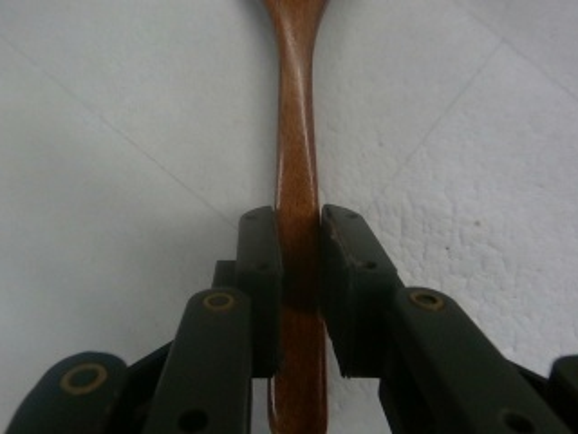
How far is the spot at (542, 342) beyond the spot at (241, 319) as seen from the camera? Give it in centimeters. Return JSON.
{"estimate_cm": 5.4}
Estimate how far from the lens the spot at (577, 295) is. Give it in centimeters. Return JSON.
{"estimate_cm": 12.0}
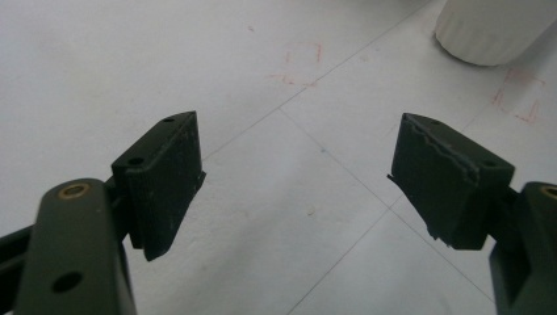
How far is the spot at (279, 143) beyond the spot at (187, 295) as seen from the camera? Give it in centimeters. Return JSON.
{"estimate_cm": 4.2}
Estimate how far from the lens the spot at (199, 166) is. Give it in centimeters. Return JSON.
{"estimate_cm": 10.7}
